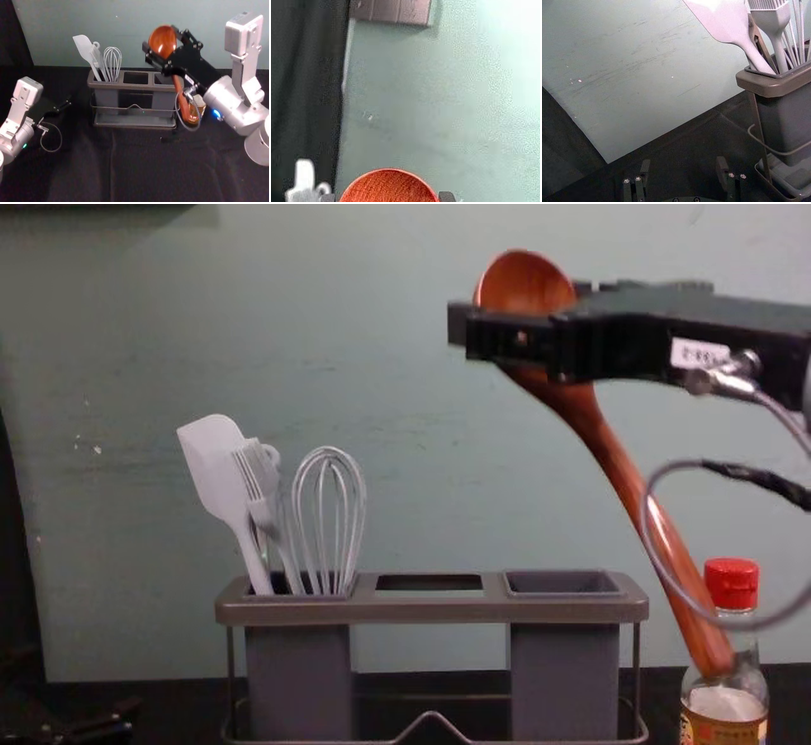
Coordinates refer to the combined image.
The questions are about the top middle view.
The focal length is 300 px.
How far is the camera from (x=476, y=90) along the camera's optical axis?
2.519 feet

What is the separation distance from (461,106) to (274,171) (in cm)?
59.9

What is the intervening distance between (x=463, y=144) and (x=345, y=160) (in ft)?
1.333

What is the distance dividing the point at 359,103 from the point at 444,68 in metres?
0.302

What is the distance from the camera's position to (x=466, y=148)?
790 millimetres

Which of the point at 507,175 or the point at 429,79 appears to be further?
the point at 429,79

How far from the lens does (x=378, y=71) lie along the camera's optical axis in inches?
35.43

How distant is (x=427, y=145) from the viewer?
84.2cm

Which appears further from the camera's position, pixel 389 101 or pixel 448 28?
pixel 389 101

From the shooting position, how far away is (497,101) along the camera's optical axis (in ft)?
2.454

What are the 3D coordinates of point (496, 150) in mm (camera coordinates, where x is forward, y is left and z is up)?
(756, -217, -120)

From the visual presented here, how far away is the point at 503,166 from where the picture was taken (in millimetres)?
750

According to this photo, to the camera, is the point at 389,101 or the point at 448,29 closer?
the point at 448,29

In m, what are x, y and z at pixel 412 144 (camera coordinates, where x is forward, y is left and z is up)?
(0.865, -0.017, -0.124)

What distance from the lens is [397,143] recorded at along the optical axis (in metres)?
0.888

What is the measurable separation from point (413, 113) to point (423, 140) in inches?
3.17
